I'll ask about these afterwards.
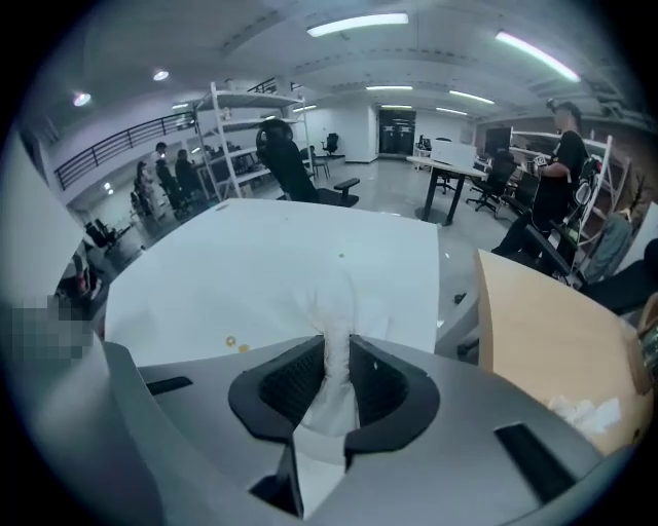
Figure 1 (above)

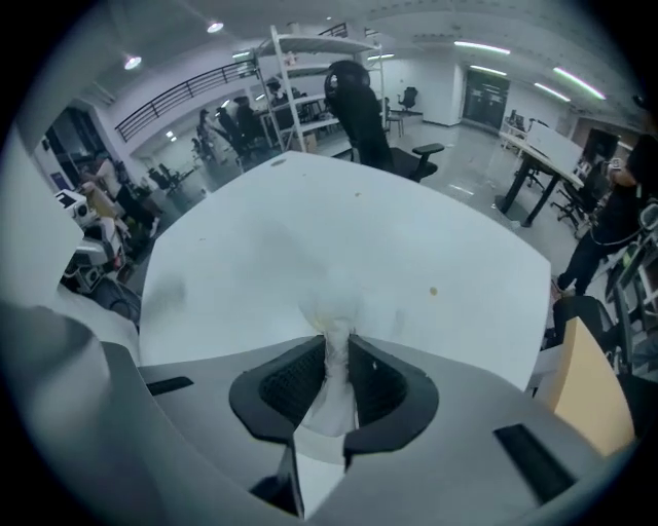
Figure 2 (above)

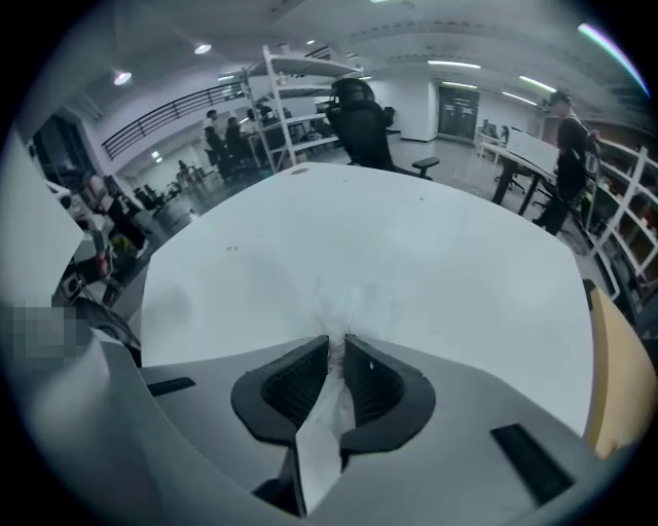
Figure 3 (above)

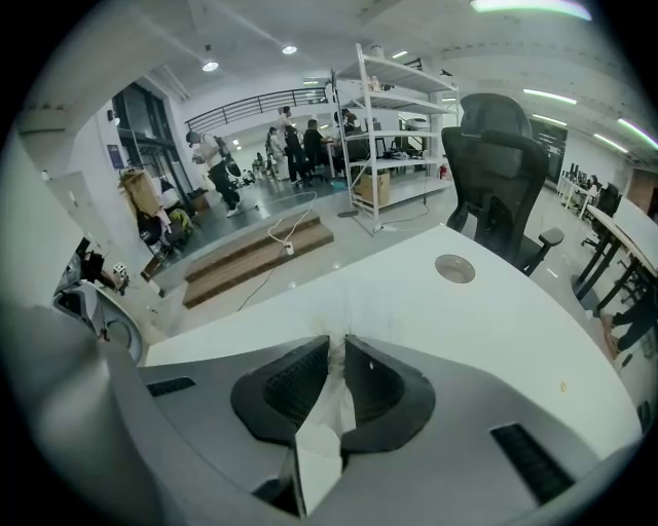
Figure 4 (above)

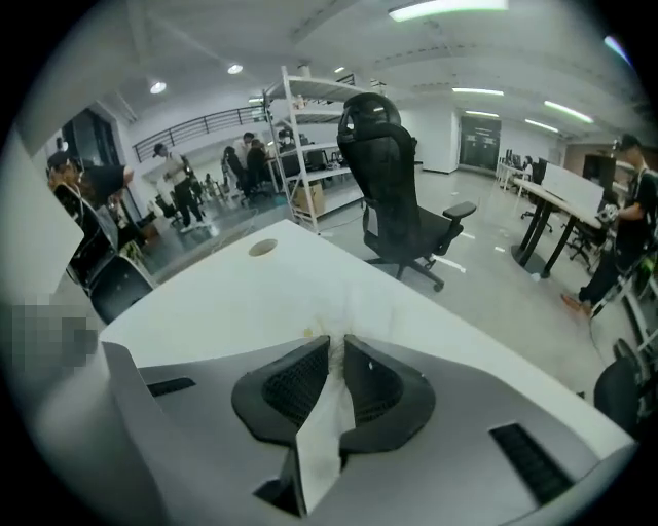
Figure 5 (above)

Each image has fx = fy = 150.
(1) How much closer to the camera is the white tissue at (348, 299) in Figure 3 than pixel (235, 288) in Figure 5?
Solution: 5 cm
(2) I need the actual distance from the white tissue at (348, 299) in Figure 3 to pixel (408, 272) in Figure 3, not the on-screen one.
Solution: 7 cm
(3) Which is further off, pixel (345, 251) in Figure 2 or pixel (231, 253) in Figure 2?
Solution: pixel (231, 253) in Figure 2
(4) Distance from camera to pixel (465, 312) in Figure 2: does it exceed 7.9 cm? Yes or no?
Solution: yes
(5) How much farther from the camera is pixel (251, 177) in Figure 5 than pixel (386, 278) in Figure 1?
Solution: 258 cm
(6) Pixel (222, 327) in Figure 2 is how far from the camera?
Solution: 16 cm
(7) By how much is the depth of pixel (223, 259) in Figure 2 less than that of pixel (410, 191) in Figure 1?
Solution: 253 cm
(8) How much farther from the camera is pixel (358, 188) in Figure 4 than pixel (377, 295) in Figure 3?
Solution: 192 cm
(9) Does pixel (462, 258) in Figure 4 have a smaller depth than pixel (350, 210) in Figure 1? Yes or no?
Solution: yes
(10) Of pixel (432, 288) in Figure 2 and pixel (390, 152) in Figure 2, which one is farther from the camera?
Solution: pixel (390, 152) in Figure 2
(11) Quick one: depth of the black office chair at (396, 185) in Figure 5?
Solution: 53 cm
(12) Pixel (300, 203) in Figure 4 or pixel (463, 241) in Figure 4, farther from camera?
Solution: pixel (300, 203) in Figure 4
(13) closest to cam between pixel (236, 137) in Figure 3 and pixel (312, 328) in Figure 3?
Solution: pixel (312, 328) in Figure 3
